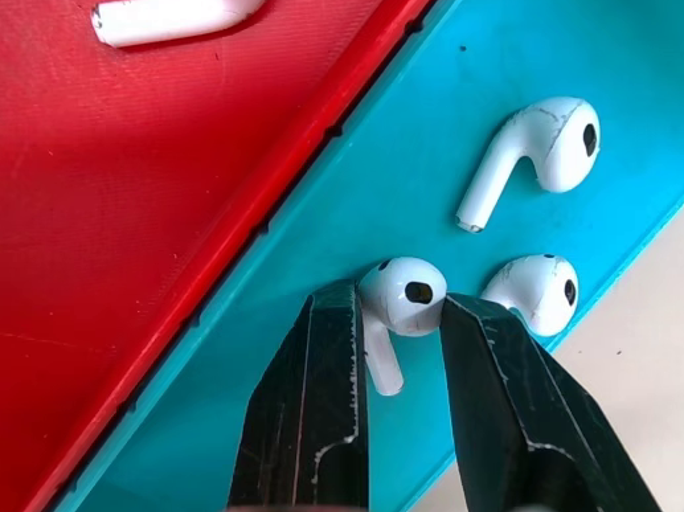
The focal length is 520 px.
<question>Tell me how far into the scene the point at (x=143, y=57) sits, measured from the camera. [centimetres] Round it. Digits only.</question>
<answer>9</answer>
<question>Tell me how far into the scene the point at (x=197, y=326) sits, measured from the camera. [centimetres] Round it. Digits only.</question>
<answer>7</answer>
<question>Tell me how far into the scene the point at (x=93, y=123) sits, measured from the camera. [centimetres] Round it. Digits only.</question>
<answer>9</answer>
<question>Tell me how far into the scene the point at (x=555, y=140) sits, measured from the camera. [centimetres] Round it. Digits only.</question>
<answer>9</answer>
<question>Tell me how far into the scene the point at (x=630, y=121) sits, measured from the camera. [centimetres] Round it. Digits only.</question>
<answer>10</answer>
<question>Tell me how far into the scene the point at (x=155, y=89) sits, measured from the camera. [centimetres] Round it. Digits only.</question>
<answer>9</answer>
